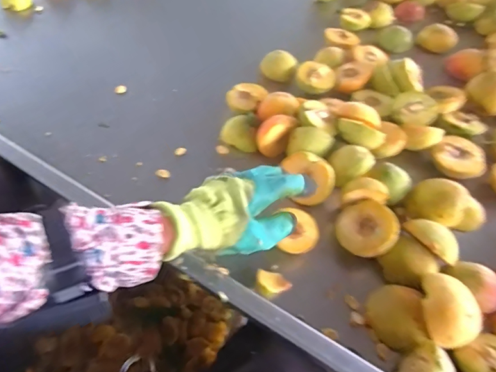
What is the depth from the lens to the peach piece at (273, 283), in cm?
43.6
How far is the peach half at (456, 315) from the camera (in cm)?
38.0
